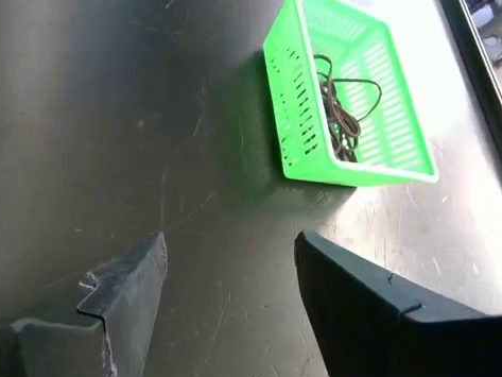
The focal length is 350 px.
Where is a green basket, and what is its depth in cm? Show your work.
Location: (344, 96)
Opposite edges: (271, 104), (406, 83)
Size in pixels = sqrt((406 - 271)^2 + (104 - 83)^2) = 137 px
Physical size ≈ 11.4 cm
Distance = focal length * physical size / size in pixels = 350 * 11.4 / 137 = 29.1 cm
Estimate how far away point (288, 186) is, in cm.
26.1
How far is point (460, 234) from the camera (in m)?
0.36
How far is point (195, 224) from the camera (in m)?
0.21
